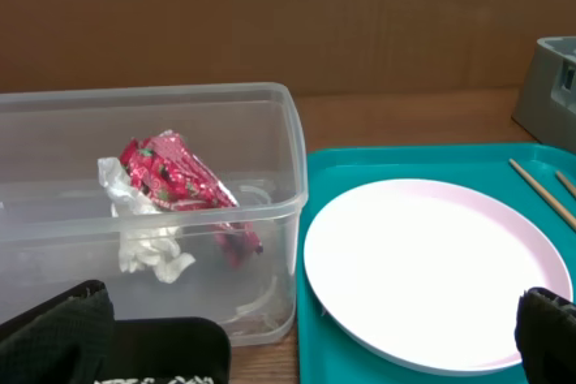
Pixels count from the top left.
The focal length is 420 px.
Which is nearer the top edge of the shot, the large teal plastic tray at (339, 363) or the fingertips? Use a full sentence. The fingertips are closer to the top edge than the large teal plastic tray at (339, 363).
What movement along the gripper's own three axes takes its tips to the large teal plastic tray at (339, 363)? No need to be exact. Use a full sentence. Measured from the fingertips in the gripper frame, the large teal plastic tray lies 1 inch right, 6 inches down and 4 inches forward.
